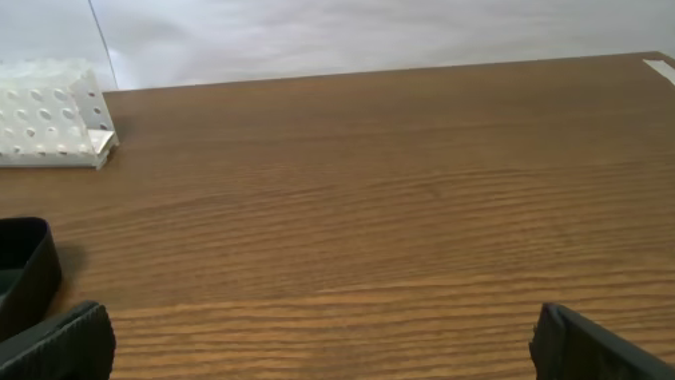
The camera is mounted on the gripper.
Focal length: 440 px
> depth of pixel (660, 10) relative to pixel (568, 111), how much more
approx. 110 mm
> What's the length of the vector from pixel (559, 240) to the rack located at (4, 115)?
approx. 499 mm
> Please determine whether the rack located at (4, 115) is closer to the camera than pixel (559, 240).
no
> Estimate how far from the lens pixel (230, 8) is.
approx. 542 mm
